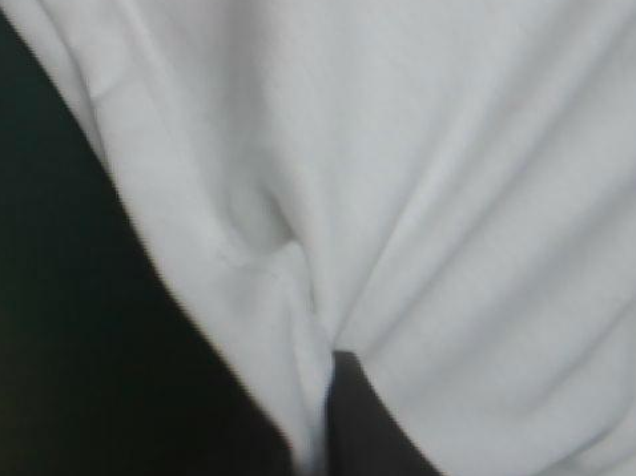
Question: depth check: the point at x=362, y=439 vs the point at x=292, y=355, which is farther
Answer in a sentence.
Answer: From the camera's viewpoint, the farther of the point at x=362, y=439 and the point at x=292, y=355 is the point at x=292, y=355.

Question: Give the depth of the point at x=378, y=431 relative to the camera. Answer in a sentence.
Answer: Measured from the camera, the point at x=378, y=431 is 8.9 cm away.

Question: The point at x=297, y=415 — depth? Answer in a sentence.
Answer: From the viewpoint of this photo, the point at x=297, y=415 is 9.4 cm away.

Question: So how far away from us is the point at x=313, y=403 in this picture? Answer in a sentence.
Answer: From the viewpoint of this photo, the point at x=313, y=403 is 9.9 cm away.

